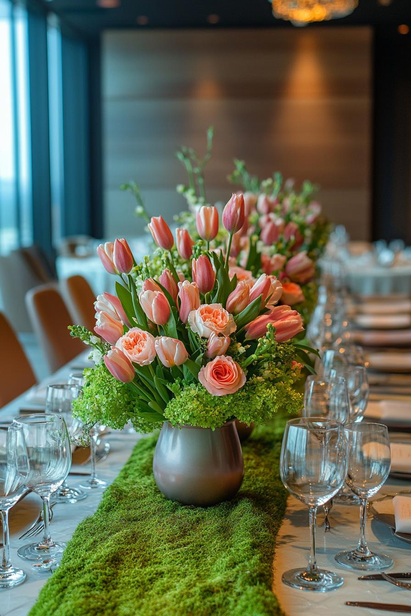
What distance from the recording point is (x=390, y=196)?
977 cm

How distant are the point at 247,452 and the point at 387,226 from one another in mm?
8742

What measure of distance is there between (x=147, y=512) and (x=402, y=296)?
324 cm

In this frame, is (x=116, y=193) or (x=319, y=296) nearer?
(x=319, y=296)

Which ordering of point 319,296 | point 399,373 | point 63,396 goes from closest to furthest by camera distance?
point 63,396 → point 399,373 → point 319,296

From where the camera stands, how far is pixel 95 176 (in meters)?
10.1

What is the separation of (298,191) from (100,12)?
336cm

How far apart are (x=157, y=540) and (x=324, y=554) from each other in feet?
0.90

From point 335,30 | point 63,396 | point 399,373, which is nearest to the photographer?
point 63,396

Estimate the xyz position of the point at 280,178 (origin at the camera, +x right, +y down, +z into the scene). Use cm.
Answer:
(31, -53, 289)

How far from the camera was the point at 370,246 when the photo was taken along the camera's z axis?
8336 millimetres

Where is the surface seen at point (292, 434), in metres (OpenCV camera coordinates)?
(0.13, 0.18, 1.03)

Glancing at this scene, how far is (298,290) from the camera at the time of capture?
1.99 m

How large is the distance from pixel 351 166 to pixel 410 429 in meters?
8.19

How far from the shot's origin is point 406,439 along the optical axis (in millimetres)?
1630

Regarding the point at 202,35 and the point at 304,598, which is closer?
the point at 304,598

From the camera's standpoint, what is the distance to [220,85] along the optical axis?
9.45 metres

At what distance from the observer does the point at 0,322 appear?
8.21 feet

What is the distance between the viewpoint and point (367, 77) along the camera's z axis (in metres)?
9.23

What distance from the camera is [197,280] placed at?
121 cm

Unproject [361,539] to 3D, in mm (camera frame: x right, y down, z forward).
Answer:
(251, 373, 1139)

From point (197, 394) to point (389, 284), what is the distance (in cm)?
505
